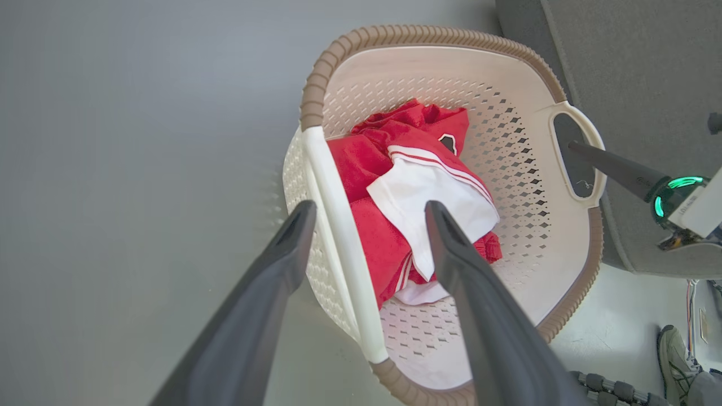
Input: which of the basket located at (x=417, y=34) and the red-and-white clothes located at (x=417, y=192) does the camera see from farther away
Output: red-and-white clothes
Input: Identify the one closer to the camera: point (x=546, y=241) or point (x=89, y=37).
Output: point (x=89, y=37)
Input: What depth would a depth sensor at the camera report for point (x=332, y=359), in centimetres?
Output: 25.8
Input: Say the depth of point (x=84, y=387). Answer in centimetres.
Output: 17.8
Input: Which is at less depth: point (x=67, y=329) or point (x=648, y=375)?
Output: point (x=67, y=329)
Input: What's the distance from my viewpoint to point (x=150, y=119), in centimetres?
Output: 22.5
